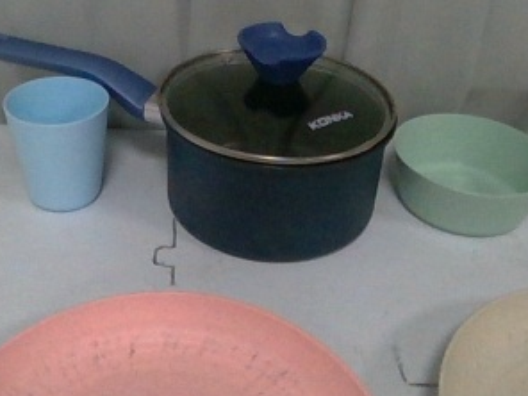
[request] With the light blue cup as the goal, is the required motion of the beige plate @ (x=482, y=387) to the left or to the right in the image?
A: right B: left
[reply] B
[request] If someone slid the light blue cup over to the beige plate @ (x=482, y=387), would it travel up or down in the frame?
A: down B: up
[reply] A
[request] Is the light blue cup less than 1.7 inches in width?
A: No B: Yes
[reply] A
